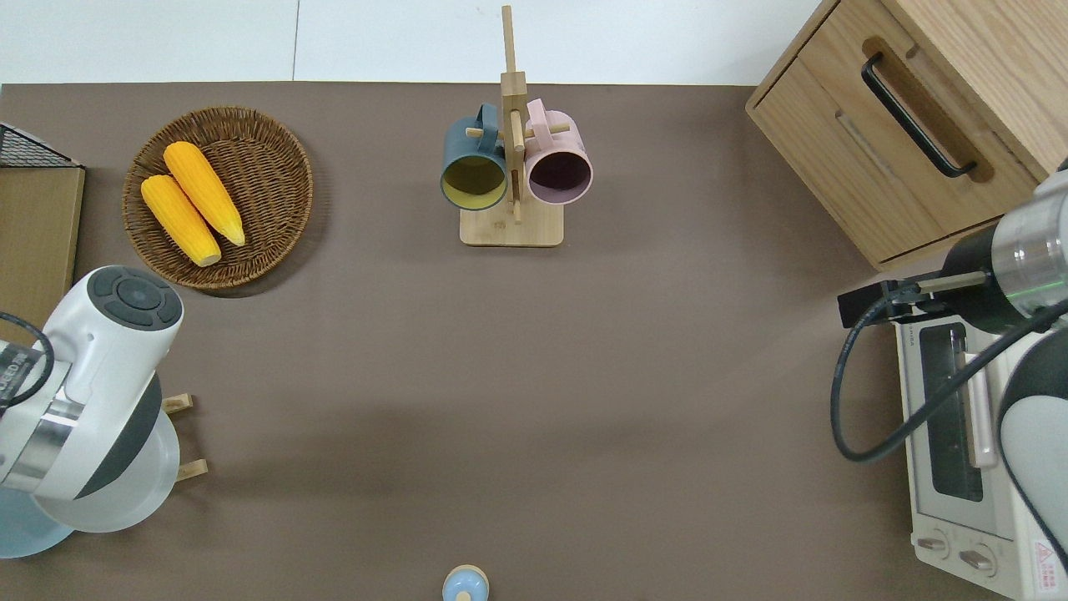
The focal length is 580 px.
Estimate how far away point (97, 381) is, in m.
0.428
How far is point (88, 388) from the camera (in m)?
0.423
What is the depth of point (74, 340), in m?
0.443
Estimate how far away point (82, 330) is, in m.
0.437
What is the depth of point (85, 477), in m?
0.419
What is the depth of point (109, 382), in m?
0.433
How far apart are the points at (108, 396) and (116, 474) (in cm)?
6.3
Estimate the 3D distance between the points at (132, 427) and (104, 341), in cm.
6.9
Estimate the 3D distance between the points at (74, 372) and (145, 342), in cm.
4.8
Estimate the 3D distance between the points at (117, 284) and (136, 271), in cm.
2.4
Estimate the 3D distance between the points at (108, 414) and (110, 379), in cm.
2.6
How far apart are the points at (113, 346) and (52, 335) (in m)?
0.066
